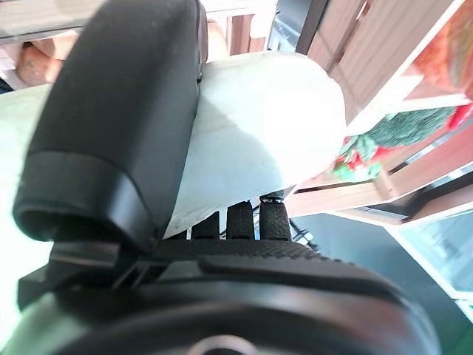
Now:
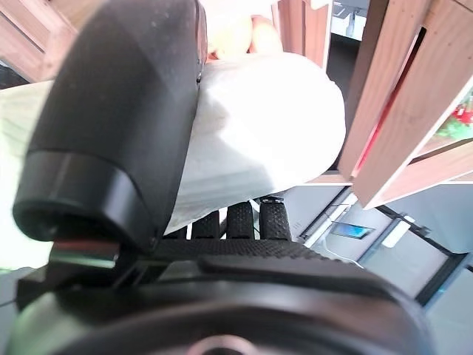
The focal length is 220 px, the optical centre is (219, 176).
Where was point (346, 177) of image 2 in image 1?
hidden
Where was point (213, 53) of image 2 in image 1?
hidden
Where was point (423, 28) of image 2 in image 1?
hidden
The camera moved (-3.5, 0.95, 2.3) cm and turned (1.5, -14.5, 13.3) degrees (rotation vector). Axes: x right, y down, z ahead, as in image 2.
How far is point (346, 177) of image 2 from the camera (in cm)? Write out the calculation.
Same point in image 1: hidden, so can't triangulate
Estimated depth ≈ 50.2 cm
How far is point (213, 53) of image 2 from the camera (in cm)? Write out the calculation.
Same point in image 1: hidden, so can't triangulate
Estimated depth ≈ 30.6 cm
